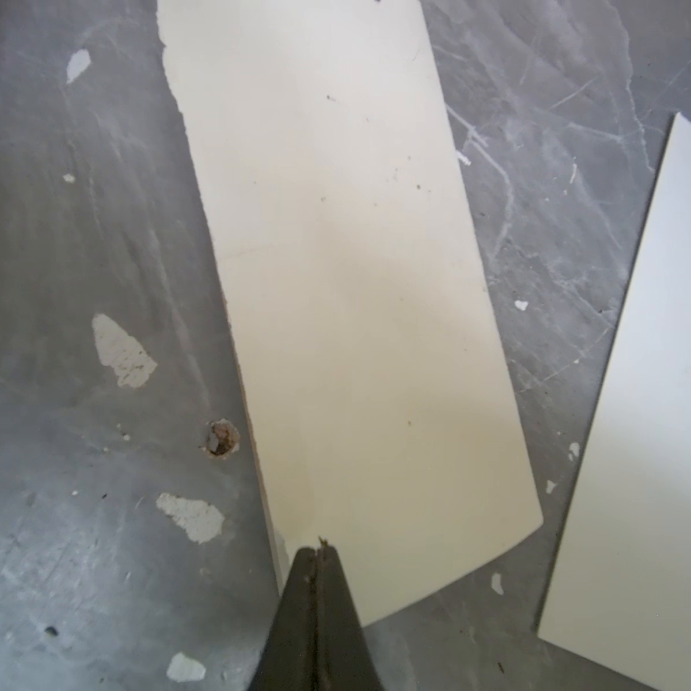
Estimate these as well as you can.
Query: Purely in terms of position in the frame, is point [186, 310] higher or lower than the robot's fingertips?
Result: higher
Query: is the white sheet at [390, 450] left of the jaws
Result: no
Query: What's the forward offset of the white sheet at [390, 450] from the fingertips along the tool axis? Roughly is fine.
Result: ~4 centimeters
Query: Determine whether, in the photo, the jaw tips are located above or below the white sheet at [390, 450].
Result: below
